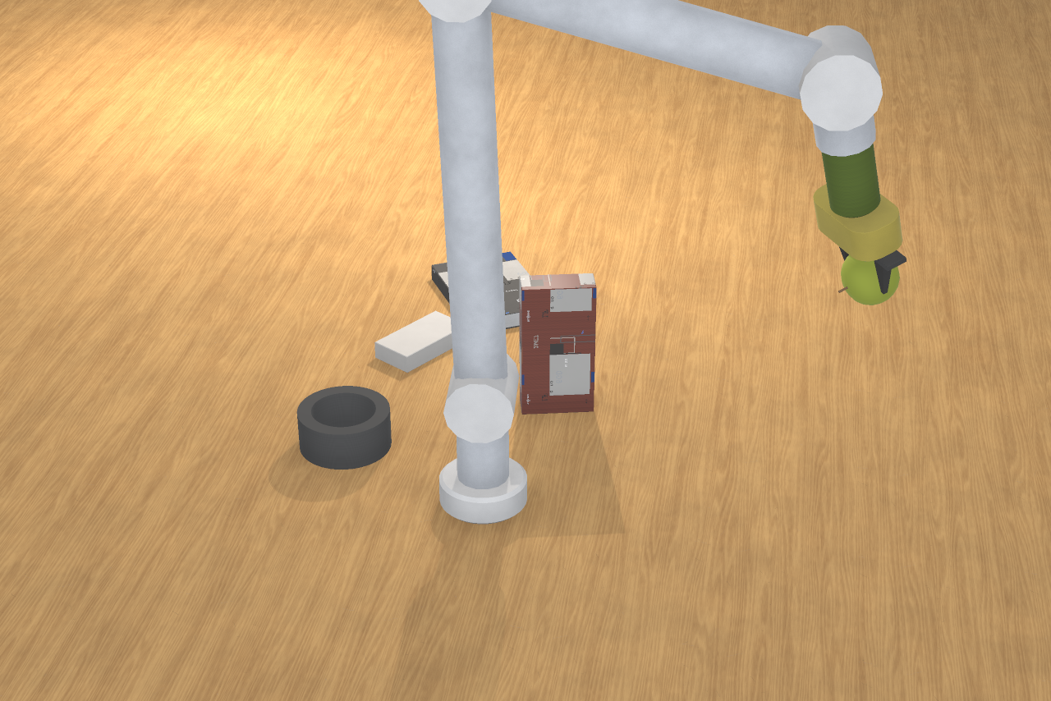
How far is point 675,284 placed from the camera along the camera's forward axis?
238.8 centimetres

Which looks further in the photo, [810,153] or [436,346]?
[810,153]

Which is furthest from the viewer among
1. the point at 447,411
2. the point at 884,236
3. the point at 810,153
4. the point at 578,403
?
the point at 810,153

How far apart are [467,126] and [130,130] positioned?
1339mm

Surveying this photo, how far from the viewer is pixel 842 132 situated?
161.5 cm

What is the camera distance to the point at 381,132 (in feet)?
9.382

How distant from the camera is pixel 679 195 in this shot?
2.643 meters

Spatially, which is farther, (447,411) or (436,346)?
(436,346)

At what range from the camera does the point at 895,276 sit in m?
1.743

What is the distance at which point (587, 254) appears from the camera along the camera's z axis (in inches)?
97.14

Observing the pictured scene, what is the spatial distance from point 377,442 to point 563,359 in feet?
0.809

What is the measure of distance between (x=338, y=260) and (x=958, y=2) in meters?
1.611

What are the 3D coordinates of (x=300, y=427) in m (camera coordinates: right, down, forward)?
(-0.262, 0.089, 1.995)

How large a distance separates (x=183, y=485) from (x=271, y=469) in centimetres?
10.2

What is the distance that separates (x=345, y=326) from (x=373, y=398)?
0.273 meters

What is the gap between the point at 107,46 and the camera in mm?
3220

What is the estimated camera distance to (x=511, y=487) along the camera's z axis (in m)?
1.894

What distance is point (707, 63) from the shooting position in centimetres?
160.0

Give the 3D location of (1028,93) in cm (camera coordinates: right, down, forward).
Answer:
(88.4, -45.2, 301.6)

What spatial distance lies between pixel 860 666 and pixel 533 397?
22.30 inches

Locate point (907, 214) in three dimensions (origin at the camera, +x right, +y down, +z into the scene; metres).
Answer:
(0.576, -0.205, 2.585)

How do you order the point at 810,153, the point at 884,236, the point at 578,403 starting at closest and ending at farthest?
the point at 884,236, the point at 578,403, the point at 810,153

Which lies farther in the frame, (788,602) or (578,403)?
(578,403)
